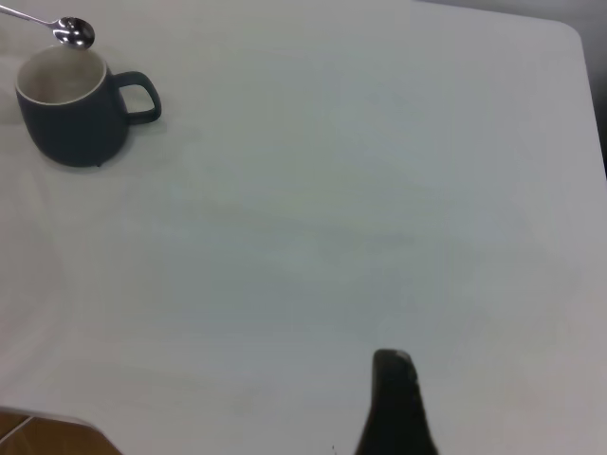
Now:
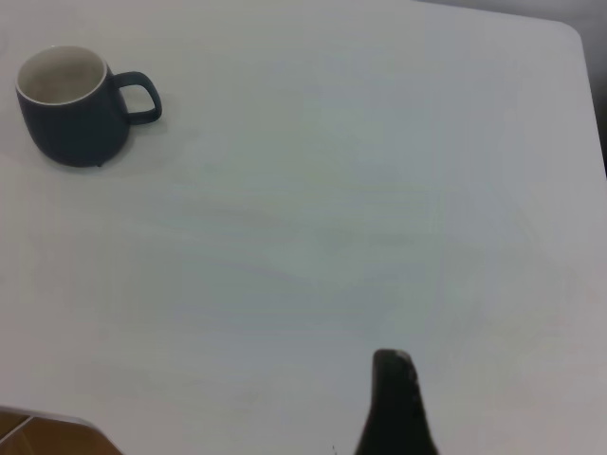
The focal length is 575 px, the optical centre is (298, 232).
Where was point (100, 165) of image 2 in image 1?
[99, 165]
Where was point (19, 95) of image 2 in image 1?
[19, 95]
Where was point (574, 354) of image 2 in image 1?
[573, 355]
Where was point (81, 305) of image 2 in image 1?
[80, 305]
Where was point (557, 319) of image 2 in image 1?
[556, 320]
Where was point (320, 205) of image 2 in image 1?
[319, 205]
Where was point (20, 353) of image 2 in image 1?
[19, 353]
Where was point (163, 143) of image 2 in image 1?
[163, 143]
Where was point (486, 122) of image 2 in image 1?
[485, 123]
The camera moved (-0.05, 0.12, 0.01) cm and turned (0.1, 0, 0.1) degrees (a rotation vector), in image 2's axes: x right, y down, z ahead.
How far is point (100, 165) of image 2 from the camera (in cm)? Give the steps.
In image 1: (99, 165)
Lens distortion: small
Without the rotation = (99, 165) rotated by (-0.1, 0, -0.1) degrees = (99, 166)
Disparity in x = 99 − 100 = -1 px, too small to triangulate
Depth by eye ≈ 56.5 cm
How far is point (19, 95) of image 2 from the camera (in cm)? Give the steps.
In image 1: (19, 95)
Lens distortion: small
Without the rotation = (19, 95) rotated by (-0.1, 0, -0.1) degrees = (19, 97)
Disparity in y = 97 − 95 = 2 px, too small to triangulate
Depth by eye ≈ 50.2 cm
